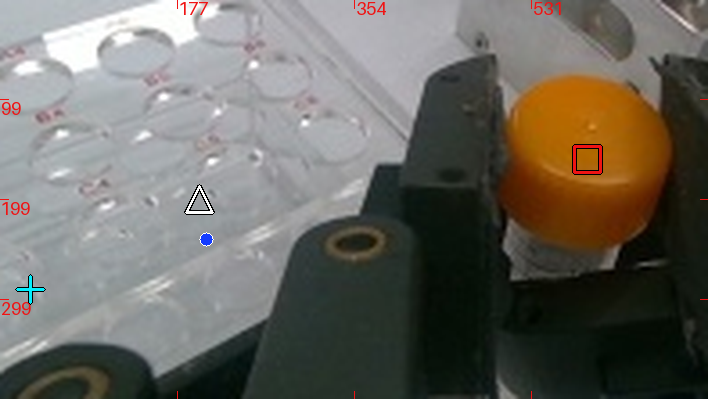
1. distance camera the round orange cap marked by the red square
93mm
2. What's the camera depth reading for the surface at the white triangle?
168mm
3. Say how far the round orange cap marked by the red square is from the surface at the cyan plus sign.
107mm
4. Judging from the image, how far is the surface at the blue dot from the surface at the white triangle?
8mm
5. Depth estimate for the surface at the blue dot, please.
167mm
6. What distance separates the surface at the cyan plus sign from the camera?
154mm
